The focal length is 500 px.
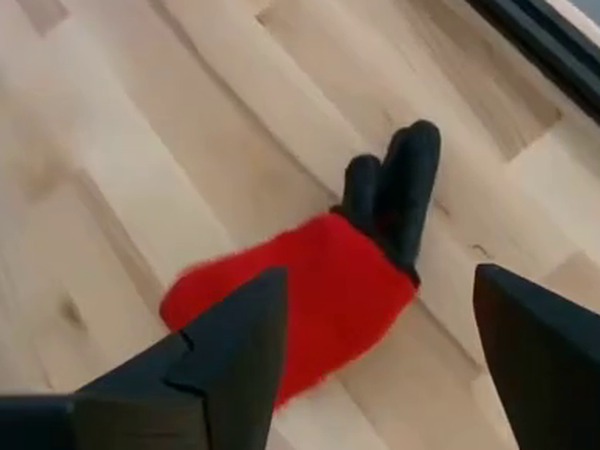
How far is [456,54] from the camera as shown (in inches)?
10.73

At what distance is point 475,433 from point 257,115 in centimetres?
20.0

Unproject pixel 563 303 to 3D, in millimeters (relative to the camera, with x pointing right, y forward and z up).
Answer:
(45, 82, -14)

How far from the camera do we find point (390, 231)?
0.210 m

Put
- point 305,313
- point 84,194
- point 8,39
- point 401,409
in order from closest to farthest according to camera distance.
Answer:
point 305,313
point 401,409
point 84,194
point 8,39

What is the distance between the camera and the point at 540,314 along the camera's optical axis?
0.257 feet

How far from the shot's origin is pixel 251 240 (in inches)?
10.68

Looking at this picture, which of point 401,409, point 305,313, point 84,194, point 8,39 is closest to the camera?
point 305,313

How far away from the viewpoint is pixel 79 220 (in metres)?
0.293

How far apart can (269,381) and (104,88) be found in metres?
0.270

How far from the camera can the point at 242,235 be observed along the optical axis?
273 mm

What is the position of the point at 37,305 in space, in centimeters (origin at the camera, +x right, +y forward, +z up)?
(-14.1, 28.6, -4.3)

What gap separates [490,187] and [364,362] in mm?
110

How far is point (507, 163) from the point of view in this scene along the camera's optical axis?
0.833 feet

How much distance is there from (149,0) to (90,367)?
22.1 cm

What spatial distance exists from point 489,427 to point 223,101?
0.222m

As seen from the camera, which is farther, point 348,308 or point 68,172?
point 68,172

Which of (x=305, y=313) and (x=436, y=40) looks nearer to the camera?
(x=305, y=313)

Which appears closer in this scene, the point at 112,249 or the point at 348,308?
the point at 348,308

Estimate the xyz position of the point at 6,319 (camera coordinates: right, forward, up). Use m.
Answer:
(-0.158, 0.288, -0.051)

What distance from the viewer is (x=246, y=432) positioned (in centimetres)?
7.7

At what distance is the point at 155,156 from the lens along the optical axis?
293mm

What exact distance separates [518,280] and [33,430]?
0.083 meters
